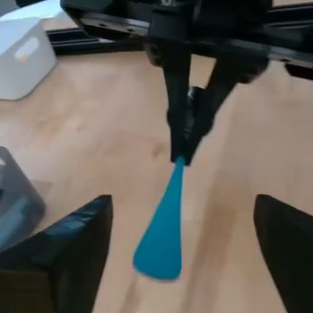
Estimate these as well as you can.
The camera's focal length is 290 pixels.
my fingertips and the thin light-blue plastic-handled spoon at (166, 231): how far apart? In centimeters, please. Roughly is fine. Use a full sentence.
The thin light-blue plastic-handled spoon at (166, 231) lies roughly 2 centimeters from the fingertips.

